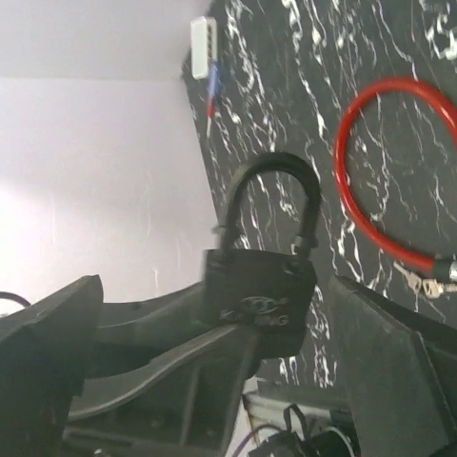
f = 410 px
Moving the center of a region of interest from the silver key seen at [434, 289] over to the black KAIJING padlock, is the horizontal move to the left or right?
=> left
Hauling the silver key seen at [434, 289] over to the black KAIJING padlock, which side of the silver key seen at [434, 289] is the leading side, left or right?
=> left
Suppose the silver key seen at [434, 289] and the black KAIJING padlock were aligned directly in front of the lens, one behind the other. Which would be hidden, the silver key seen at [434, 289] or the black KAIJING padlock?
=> the silver key
